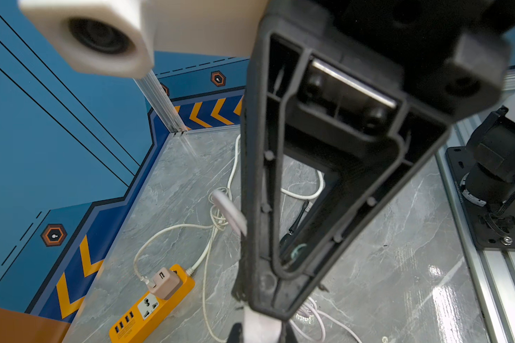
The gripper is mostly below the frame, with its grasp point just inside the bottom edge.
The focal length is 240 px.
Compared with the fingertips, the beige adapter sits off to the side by 0.163 m to the left.
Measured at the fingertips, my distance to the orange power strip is 0.408 m.
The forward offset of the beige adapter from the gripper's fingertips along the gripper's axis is 0.235 m.
